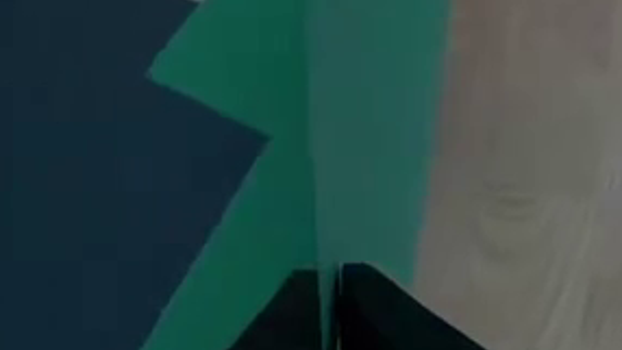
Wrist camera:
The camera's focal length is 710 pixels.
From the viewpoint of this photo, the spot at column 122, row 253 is 279 millimetres away.
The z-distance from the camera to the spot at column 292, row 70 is 303 millimetres.
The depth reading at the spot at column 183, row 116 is 297 millimetres.
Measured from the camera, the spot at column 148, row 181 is 288 millimetres away.
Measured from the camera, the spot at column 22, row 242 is 281 millimetres away.
